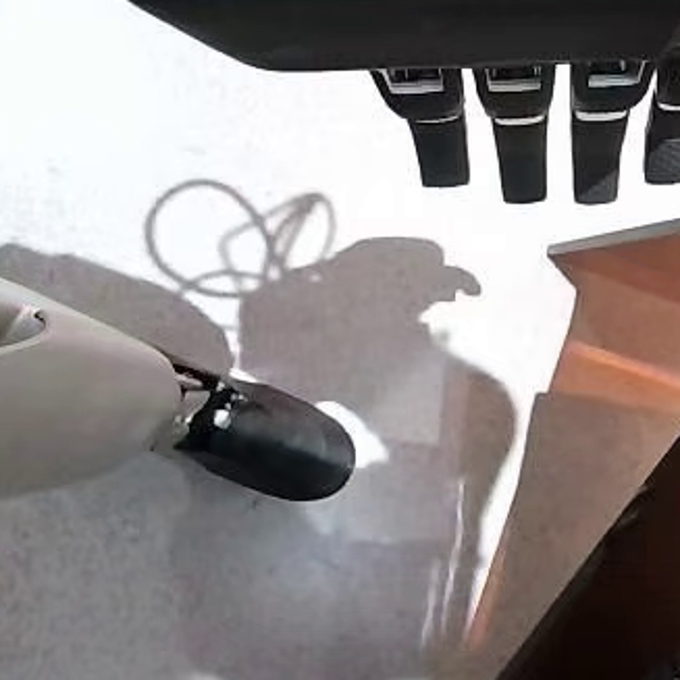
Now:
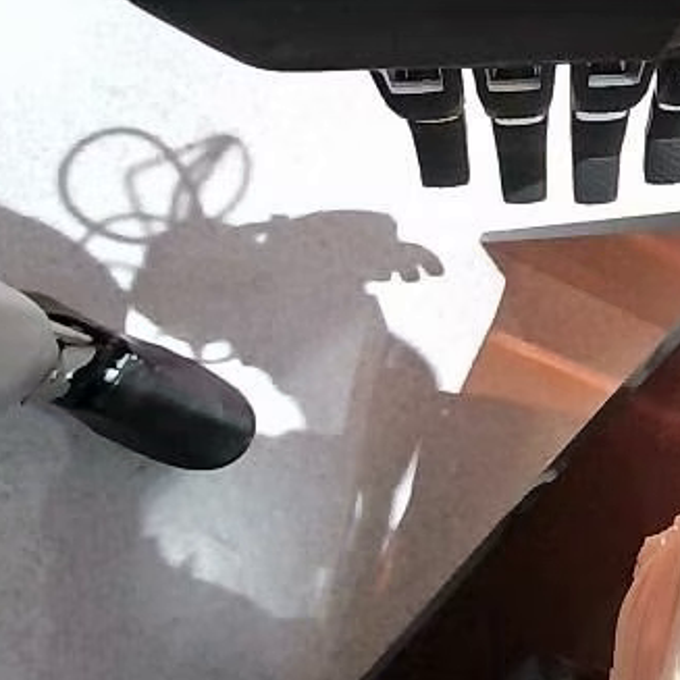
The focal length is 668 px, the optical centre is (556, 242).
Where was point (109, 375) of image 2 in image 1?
[219, 417]
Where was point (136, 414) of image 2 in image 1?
[247, 453]
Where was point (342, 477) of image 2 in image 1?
[441, 498]
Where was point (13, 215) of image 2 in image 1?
[117, 275]
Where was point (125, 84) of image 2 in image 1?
[204, 142]
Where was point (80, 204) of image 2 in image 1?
[175, 259]
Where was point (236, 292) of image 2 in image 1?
[324, 327]
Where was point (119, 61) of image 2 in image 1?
[197, 121]
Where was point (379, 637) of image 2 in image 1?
[493, 653]
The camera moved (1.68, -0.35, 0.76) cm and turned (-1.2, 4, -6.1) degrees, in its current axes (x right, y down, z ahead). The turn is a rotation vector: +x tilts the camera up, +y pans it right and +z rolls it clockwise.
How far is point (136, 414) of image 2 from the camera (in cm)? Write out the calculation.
In image 1: (247, 453)
Lens distortion: small
Without the rotation = (247, 453) rotated by (1.2, -4, 6.1) degrees = (170, 408)
Parallax in x = 170 − 136 = 34 px
Pixels from centre = 170 − 556 = -386 px
Depth = (focal length × move right − pixels from centre × move ahead) / parallax = (668 × 1.68 − (-386) × 0.76) / 34 = (1122.24 − (-293.36)) / 34 = 1415.6 / 34 = 41.6 cm
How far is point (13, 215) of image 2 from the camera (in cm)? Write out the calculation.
In image 1: (117, 275)
Lens distortion: small
Without the rotation = (117, 275) rotated by (1.2, -4, 6.1) degrees = (47, 211)
Parallax in x = 47 − 13 = 34 px
Pixels from centre = 47 − 556 = -509 px
Depth = (focal length × move right − pixels from centre × move ahead) / parallax = (668 × 1.68 − (-509) × 0.76) / 34 = (1122.24 − (-386.84)) / 34 = 1509.08 / 34 = 44.4 cm
